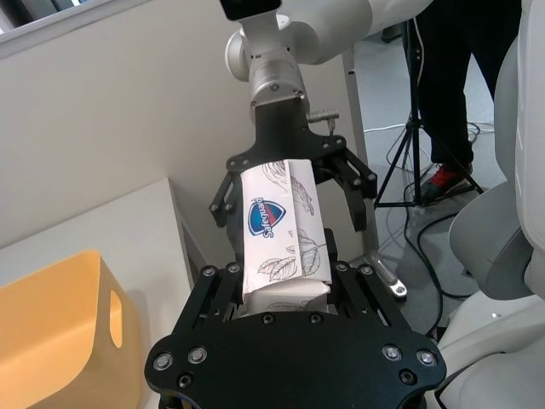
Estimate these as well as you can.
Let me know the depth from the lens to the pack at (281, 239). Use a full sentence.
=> The z-distance from the camera to the pack at (281, 239) is 15.1 cm.
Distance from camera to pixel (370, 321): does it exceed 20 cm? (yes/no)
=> No
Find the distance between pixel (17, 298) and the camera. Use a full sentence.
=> The camera is separated from pixel (17, 298) by 41.2 cm.
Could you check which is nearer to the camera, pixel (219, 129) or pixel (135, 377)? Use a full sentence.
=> Out of pixel (219, 129) and pixel (135, 377), closest to the camera is pixel (135, 377).
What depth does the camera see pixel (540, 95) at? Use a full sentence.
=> The distance between the camera and pixel (540, 95) comes out to 25.5 cm.
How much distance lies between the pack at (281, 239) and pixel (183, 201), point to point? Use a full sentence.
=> The distance from the pack at (281, 239) to pixel (183, 201) is 85.4 cm.
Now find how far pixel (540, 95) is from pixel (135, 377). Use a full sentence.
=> Pixel (135, 377) and pixel (540, 95) are 49.8 cm apart.
